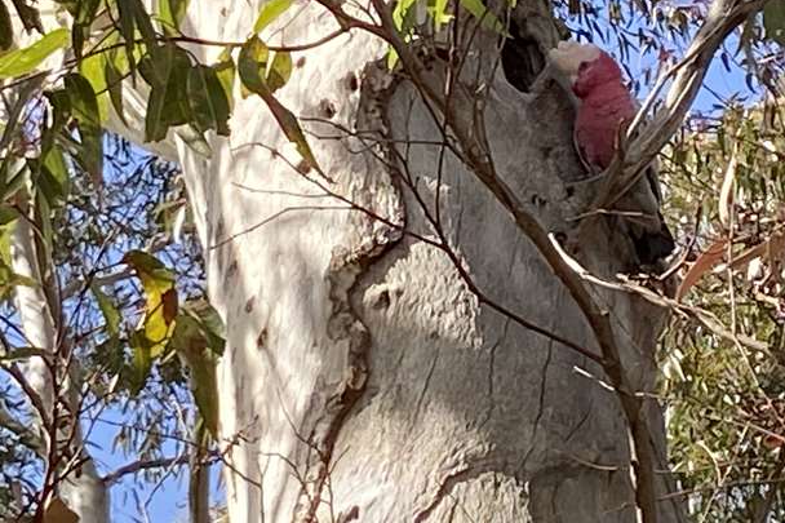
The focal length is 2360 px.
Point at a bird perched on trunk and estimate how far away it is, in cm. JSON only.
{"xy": [606, 134], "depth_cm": 304.6}
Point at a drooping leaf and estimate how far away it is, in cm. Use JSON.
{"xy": [275, 107], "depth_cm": 261.9}
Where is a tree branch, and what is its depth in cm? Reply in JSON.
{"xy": [703, 43], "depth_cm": 297.6}
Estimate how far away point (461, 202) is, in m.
2.79
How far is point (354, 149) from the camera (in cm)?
280.9
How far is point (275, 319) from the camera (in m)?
2.77
